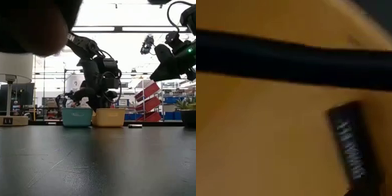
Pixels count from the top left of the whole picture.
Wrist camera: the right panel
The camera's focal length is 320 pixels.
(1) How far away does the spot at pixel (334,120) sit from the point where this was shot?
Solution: roughly 11.5 cm
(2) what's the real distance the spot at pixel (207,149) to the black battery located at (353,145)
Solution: roughly 5.9 cm
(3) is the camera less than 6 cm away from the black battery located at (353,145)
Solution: no
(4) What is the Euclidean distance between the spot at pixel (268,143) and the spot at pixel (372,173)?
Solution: roughly 4.4 cm
